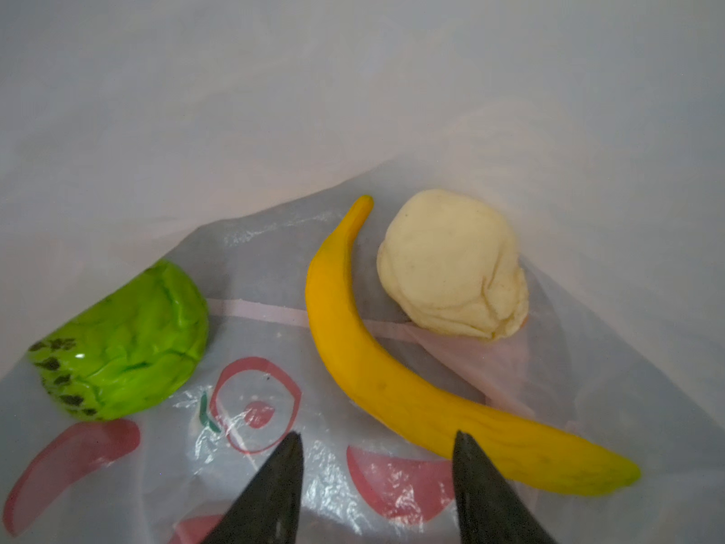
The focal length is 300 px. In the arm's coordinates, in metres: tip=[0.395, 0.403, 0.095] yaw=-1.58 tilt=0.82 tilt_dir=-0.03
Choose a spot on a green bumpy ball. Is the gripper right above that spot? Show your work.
Green bumpy ball: at (128, 349)
Spot straight below the gripper: (372, 420)
Offset right in the picture ≈ -0.117 m
Offset up in the picture ≈ 0.033 m
Picture right, in the arm's axes = (cos(yaw), sin(yaw)) = (cos(-1.58), sin(-1.58)) = (-0.009, -1.000)
Picture up, in the arm's axes = (-sin(yaw), cos(yaw)) = (1.000, -0.009)
Move = offset right × picture right + offset up × picture up = -0.117 × (-0.009, -1.000) + 0.033 × (1.000, -0.009) = (0.034, 0.117) m
Goal = tip + move = (0.395, 0.403) + (0.034, 0.117) = (0.429, 0.520) m
Distance to move = √(0.034² + 0.117²) = 0.122 m
Lined up (within 0.02 m)? 0.122 ≥ 0.02, so no
